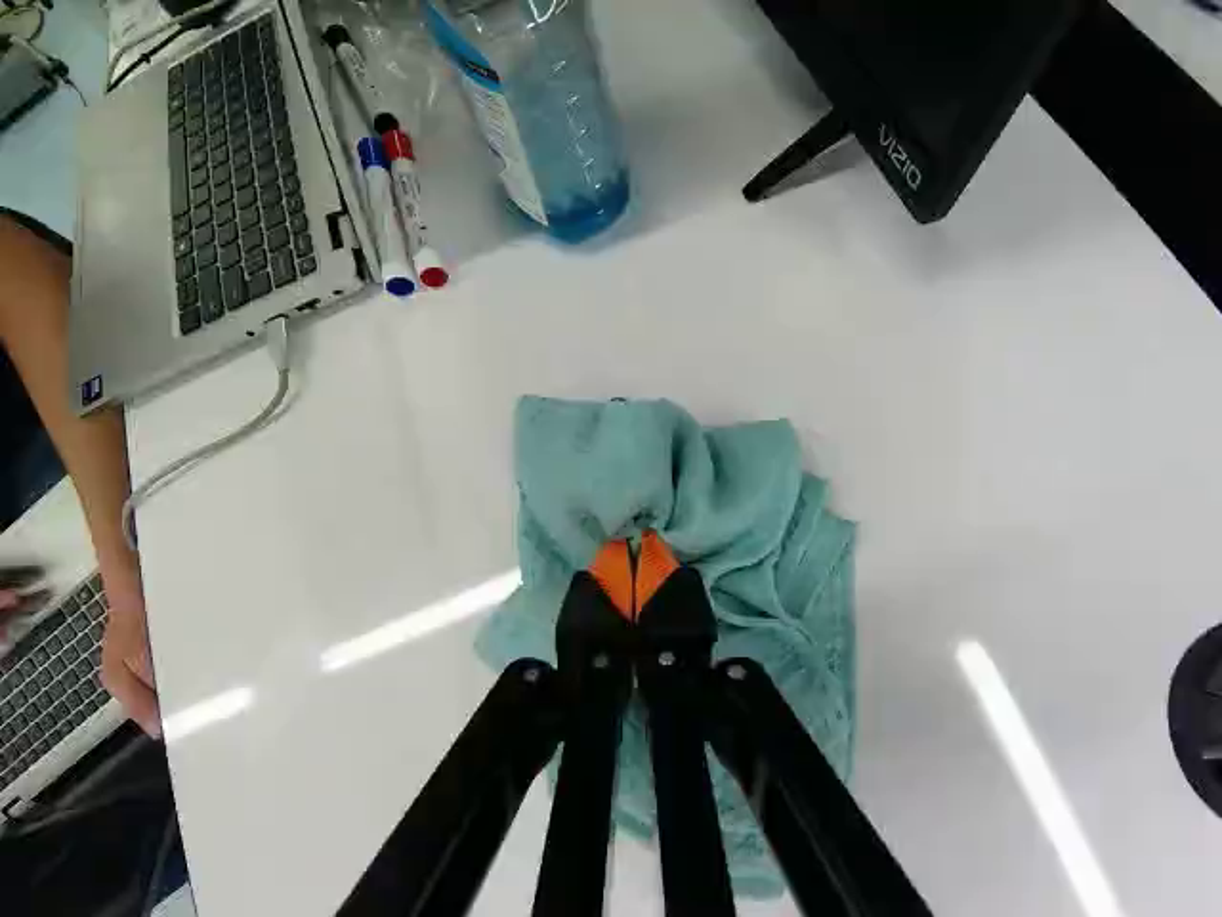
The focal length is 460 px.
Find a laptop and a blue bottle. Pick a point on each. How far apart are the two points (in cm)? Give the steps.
Laptop: at (218, 209), depth ≈ 30.6 cm
Blue bottle: at (524, 56), depth ≈ 17.5 cm
Difference across the image ≈ 24.3 cm
Depth difference = 30.6 − 17.5 = 13.1 cm
Distance = √(difference across the image² + depth difference²) = √(24.3² + 13.1²) = 27.6 cm
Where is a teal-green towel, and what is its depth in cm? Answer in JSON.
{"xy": [608, 469], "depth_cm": 18.8}
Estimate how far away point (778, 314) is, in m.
0.244
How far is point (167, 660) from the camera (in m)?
0.249
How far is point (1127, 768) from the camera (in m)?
0.177
